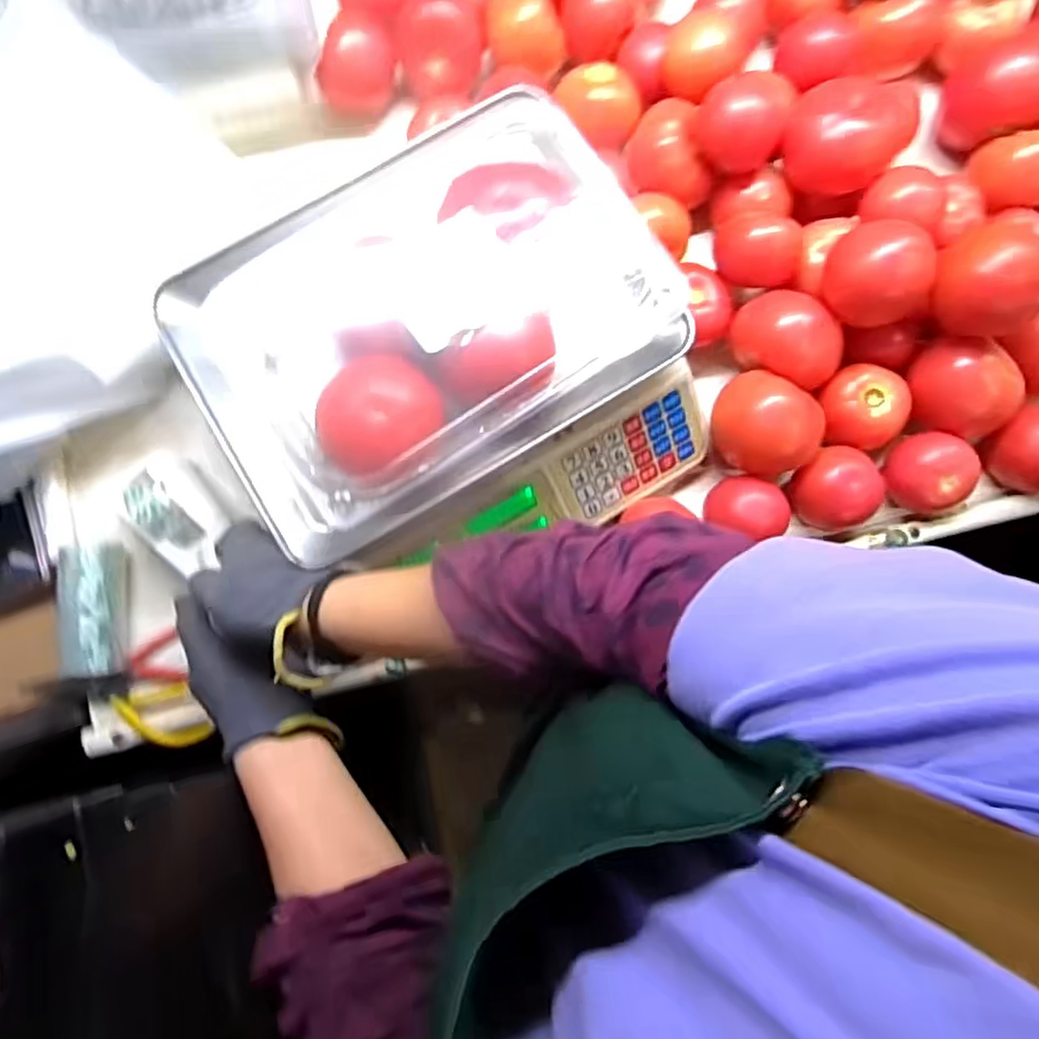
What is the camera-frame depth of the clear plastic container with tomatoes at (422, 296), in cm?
43.7
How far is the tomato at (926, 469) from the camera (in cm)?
53.2
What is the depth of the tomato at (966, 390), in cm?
53.3
